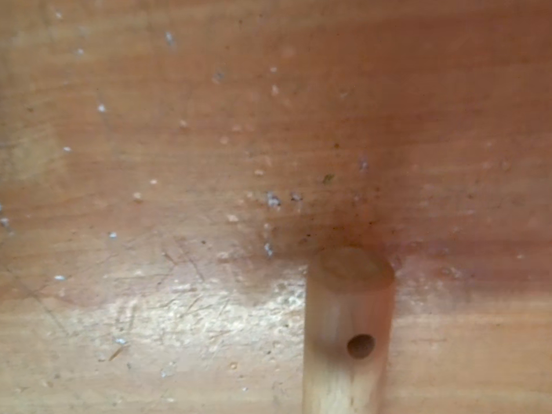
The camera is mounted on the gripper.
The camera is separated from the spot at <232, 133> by 0.109 m.
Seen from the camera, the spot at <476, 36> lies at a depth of 0.095 m.
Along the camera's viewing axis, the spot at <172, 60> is 0.107 m out.
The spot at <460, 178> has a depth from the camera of 0.104 m.
